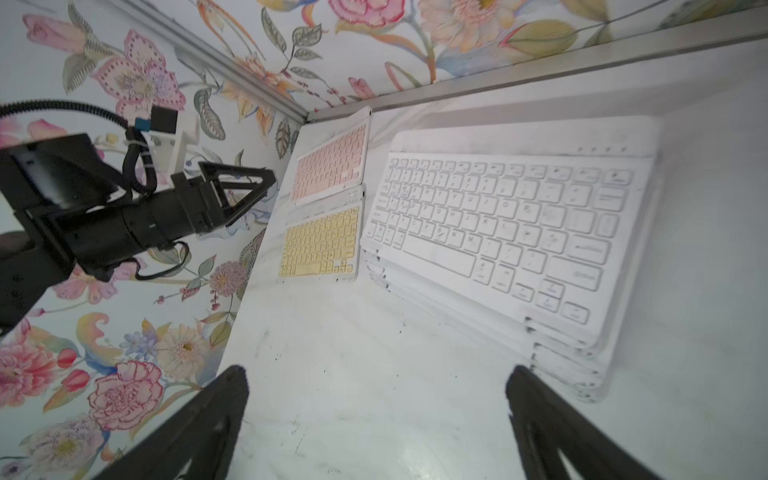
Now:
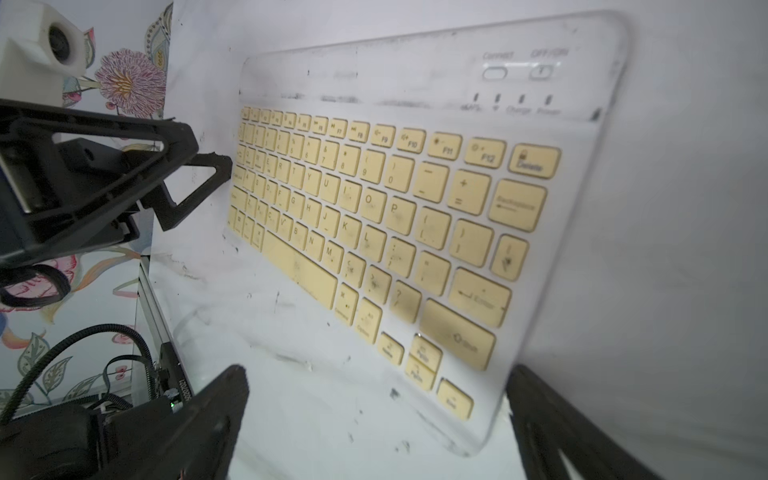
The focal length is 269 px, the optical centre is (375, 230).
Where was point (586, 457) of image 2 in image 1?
on the gripper
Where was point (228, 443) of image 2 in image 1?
on the gripper
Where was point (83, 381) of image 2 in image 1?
out of view
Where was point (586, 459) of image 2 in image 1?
on the gripper
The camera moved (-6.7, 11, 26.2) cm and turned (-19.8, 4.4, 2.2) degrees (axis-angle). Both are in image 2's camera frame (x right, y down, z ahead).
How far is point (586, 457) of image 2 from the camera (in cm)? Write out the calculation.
Same point in image 1: it moves with the camera, so can't triangulate
Depth ≈ 6.2 cm
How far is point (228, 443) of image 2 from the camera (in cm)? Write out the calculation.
Same point in image 1: it moves with the camera, so can't triangulate
Depth ≈ 8.6 cm
